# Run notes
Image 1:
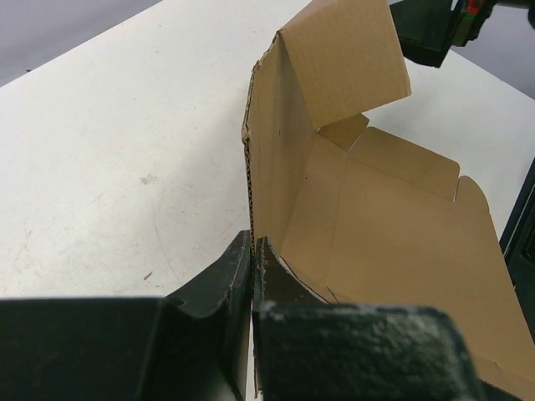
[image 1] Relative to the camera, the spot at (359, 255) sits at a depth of 40 centimeters.
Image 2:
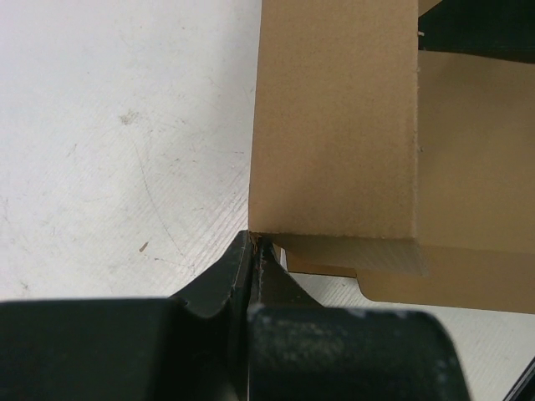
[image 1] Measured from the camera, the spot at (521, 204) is 51 centimeters away.
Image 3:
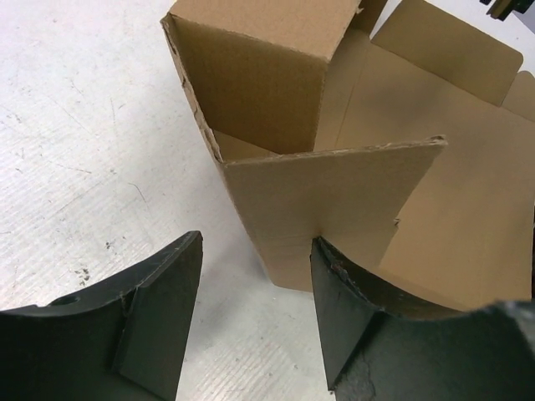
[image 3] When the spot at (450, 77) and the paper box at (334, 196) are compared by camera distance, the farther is the spot at (450, 77).
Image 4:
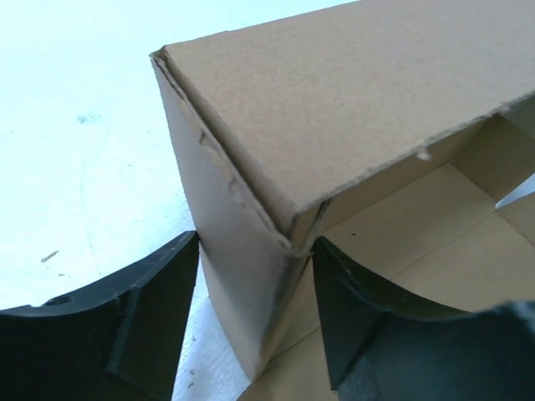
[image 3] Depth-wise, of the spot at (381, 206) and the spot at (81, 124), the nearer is the spot at (381, 206).
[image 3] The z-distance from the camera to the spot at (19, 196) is 23 centimeters.
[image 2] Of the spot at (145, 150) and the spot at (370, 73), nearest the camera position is the spot at (370, 73).
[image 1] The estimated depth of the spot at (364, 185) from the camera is 46 centimeters.
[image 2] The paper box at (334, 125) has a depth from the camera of 11 centimeters.
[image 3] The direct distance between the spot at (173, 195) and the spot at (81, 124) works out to 9 centimeters.
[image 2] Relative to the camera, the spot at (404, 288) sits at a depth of 30 centimeters.
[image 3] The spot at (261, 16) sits 11 centimeters from the camera.
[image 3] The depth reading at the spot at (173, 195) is 26 centimeters.
